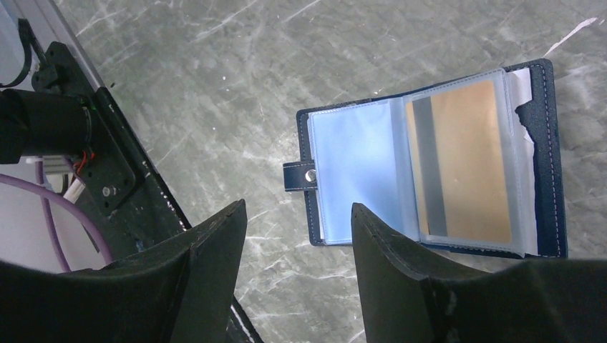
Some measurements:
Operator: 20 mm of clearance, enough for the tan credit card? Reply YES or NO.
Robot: NO.
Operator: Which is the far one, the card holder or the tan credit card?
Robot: The tan credit card is further away.
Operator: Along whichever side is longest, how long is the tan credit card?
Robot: Around 86 mm long.
